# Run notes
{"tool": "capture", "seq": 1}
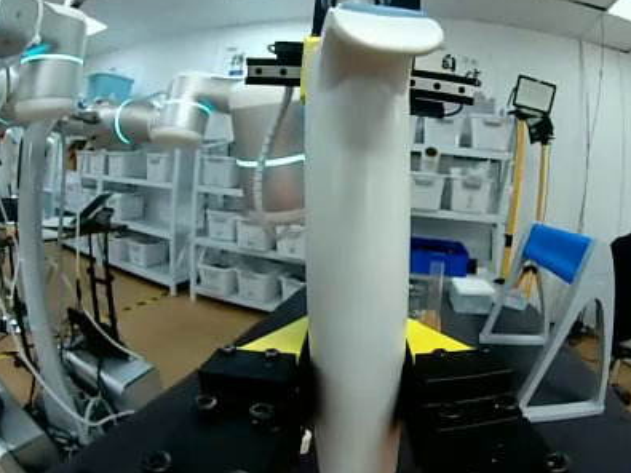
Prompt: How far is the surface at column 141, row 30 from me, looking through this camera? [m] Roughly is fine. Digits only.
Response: 3.0

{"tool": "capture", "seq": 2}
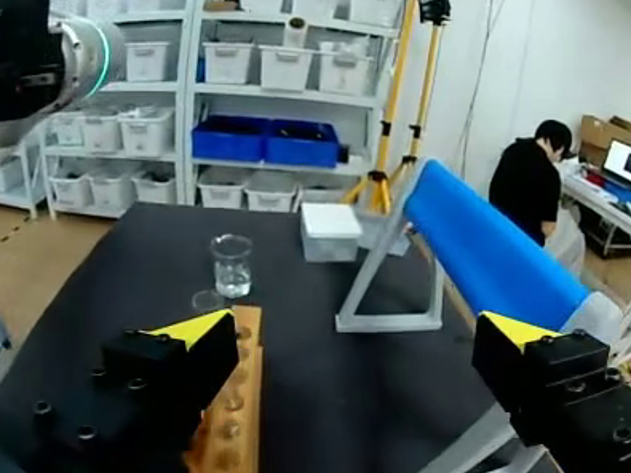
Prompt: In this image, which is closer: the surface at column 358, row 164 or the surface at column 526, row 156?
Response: surface at column 526, row 156

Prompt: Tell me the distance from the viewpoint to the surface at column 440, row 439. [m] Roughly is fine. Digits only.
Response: 0.3

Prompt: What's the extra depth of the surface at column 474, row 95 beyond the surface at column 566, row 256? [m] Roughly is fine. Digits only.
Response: 0.8

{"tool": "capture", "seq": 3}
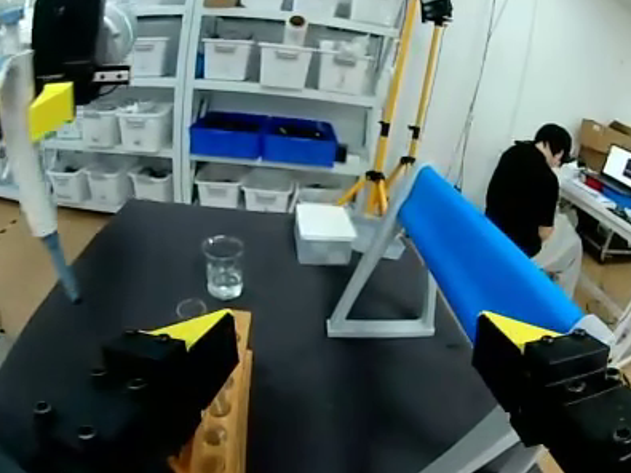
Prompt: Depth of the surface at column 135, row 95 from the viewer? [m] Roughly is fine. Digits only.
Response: 2.0

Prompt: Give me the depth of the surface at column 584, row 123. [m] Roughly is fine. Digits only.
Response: 2.2

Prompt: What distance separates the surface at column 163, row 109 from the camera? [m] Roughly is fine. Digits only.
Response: 1.7

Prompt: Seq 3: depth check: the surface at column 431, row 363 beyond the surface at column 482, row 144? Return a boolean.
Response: false

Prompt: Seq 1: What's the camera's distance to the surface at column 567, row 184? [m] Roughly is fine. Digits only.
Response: 2.2

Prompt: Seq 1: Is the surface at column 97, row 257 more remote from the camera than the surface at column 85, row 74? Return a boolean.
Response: false

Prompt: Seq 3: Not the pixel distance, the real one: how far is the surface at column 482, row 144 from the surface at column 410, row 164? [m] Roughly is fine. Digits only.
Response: 0.9

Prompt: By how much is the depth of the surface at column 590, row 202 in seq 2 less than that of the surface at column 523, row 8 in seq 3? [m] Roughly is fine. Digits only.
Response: 0.5

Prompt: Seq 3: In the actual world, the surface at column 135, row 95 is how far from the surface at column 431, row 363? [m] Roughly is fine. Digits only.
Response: 2.4

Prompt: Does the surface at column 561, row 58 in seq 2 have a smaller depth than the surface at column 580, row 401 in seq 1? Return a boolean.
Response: false

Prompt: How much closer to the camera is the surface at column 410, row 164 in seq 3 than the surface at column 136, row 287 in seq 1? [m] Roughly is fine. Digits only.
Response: 0.8

